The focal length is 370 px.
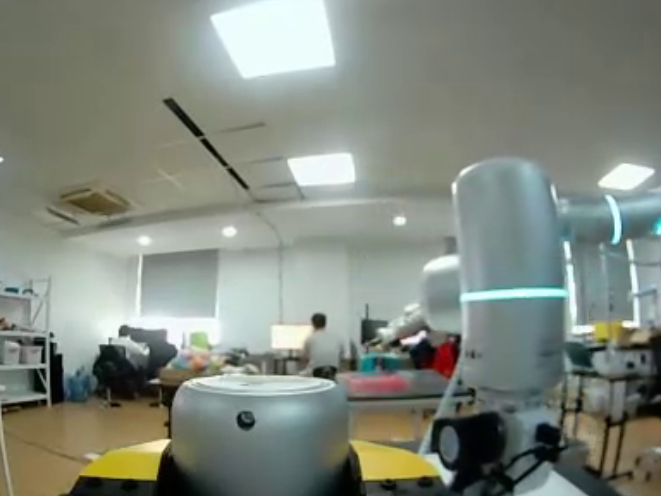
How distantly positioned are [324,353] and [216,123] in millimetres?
2964

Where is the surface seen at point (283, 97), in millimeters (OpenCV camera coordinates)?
(-302, -1088, 2449)

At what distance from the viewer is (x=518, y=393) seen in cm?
24.4

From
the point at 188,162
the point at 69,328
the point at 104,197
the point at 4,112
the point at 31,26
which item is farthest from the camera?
the point at 69,328

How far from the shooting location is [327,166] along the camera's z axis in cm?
347.0

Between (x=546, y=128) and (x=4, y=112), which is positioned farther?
(x=546, y=128)

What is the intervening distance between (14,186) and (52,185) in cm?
50.3

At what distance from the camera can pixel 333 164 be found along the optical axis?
342.7 centimetres

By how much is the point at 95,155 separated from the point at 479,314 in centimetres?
346.7

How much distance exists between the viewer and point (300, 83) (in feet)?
7.587

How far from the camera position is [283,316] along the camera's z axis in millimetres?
4987

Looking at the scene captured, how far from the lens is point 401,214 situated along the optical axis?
15.205ft

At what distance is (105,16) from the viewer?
140.0 centimetres

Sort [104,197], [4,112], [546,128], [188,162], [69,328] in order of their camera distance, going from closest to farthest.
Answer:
[4,112] → [546,128] → [188,162] → [104,197] → [69,328]

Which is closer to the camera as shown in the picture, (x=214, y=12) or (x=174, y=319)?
(x=214, y=12)

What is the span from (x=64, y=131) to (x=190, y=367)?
2.180m

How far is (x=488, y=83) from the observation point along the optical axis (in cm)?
228.5

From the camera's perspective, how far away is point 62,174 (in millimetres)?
2941

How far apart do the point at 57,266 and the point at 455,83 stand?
5.318m

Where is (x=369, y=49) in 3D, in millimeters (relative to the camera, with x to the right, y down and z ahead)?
(283, -1230, 2016)

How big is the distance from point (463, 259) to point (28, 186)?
14.345ft

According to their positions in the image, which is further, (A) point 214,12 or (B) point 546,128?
(B) point 546,128

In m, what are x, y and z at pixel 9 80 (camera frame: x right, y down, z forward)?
(-2.033, -1.238, 1.527)
